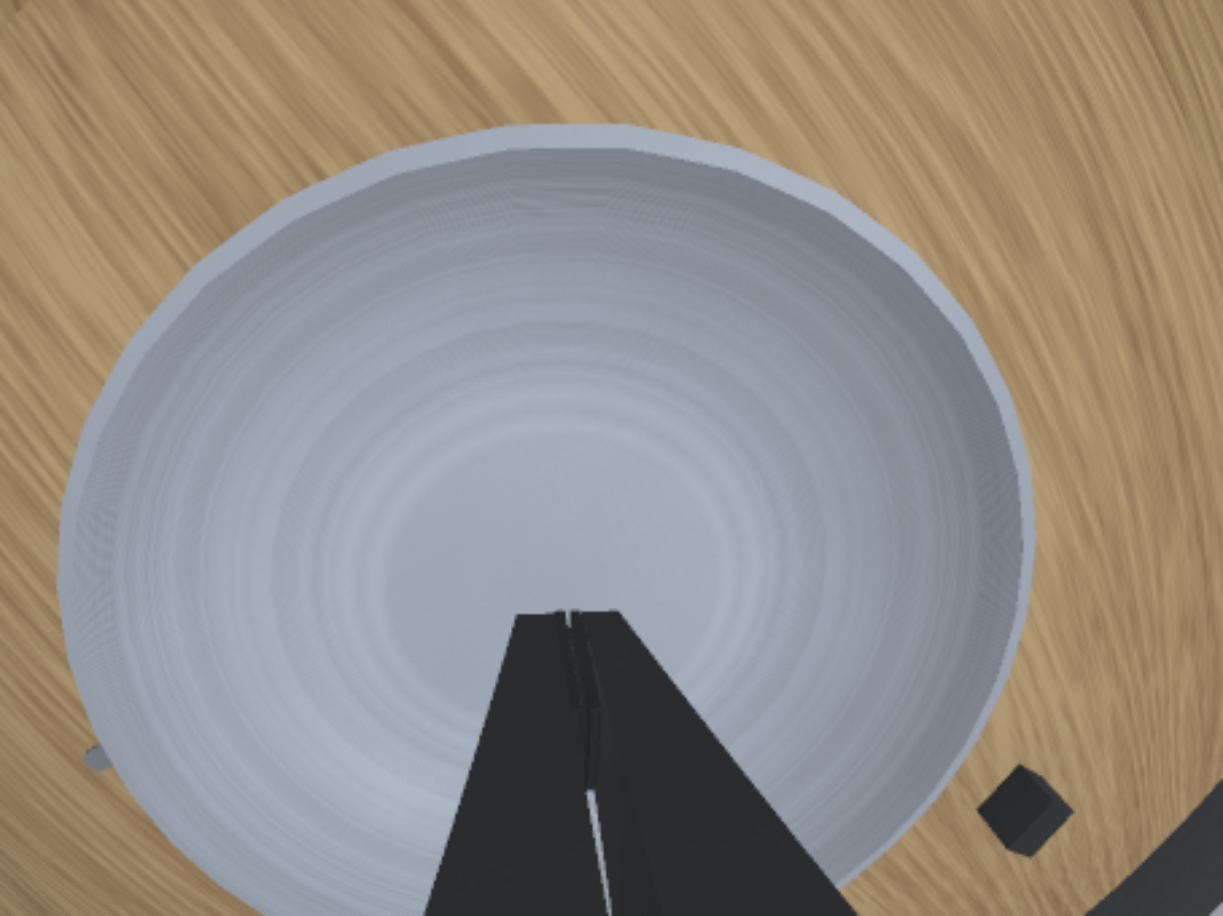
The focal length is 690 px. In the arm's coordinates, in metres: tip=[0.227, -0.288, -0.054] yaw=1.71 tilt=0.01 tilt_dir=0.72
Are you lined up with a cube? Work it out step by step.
Cube: at (1025, 812)
Going straight down, the gripper lands at: (558, 601)
Gap right in the image ≈ 0.149 m
Gap up in the image ≈ -0.092 m
Image right, in the arm's axes = (cos(yaw), sin(yaw)) = (cos(1.71), sin(1.71)) = (-0.139, 0.990)
Image up, in the arm's axes = (-sin(yaw), cos(yaw)) = (-0.990, -0.139)
Move = gap right × image right + gap up × image up = 0.149 × (-0.139, 0.990) + (-0.092) × (-0.990, -0.139) = (0.070, 0.160) m
New position = tip + move = (0.227, -0.288) + (0.070, 0.160) = (0.297, -0.128) m
Length of the move = √(0.070² + 0.160²) = 0.175 m
Lined up (within 0.02 m)? 0.175 ≥ 0.02, so no
